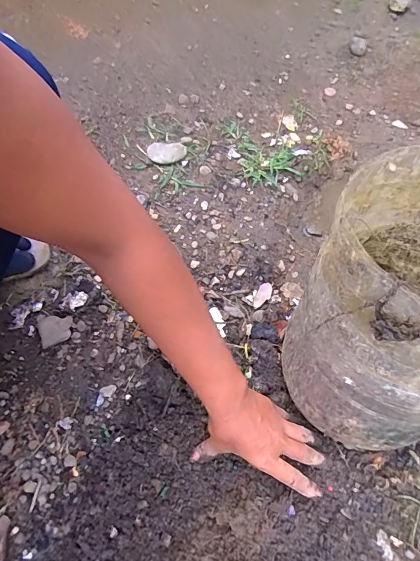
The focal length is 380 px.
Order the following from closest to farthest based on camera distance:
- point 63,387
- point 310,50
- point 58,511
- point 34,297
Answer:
point 58,511, point 63,387, point 34,297, point 310,50

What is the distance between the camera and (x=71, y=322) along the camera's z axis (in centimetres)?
50.9

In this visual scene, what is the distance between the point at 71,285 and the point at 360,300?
41.2cm

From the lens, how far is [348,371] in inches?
12.85

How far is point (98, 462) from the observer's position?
42.4 cm

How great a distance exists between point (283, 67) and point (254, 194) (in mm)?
362

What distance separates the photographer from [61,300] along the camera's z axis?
52.5 centimetres

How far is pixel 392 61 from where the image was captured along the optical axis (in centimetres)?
83.6

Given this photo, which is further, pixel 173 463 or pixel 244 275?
pixel 244 275

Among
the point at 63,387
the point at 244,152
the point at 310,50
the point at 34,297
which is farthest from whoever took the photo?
the point at 310,50

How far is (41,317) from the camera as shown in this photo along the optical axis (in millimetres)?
517

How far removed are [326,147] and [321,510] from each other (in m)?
0.575

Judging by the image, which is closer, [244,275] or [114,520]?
[114,520]

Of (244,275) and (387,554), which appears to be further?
(244,275)

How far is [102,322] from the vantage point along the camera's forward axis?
1.698ft

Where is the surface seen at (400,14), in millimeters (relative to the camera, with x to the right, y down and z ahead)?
(445, -621, 892)

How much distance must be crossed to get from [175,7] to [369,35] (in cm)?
44.7

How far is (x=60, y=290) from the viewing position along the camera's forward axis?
0.550 metres

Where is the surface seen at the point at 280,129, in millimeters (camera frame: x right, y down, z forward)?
(133, -285, 722)

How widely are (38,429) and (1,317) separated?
0.167 metres

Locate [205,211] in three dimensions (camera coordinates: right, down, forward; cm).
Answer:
(-0.8, -11.1, 61.6)

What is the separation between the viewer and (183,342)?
0.337 meters

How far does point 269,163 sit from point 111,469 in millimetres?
518
